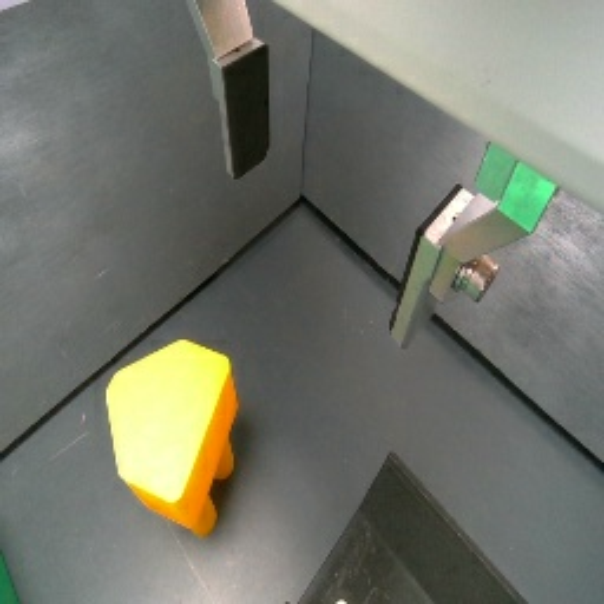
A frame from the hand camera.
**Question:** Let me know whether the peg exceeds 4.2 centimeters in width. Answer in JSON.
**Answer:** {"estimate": true}

